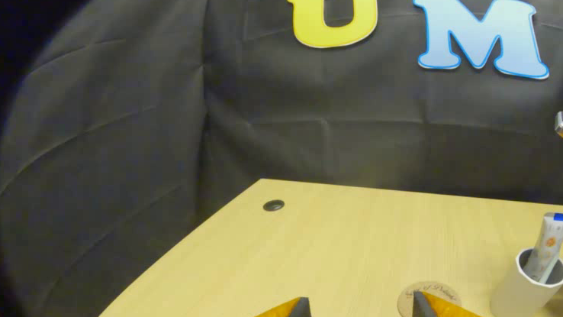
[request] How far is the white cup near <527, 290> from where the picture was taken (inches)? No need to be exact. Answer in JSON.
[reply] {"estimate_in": 5}
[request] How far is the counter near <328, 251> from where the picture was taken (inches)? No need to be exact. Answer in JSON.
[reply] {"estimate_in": 18}
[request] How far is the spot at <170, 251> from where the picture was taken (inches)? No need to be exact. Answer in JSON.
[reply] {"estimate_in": 21}
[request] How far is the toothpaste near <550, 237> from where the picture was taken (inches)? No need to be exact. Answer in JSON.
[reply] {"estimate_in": 5}
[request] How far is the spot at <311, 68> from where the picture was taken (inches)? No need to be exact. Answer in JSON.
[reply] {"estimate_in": 31}
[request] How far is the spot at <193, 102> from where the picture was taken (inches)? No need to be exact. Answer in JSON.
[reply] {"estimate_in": 40}
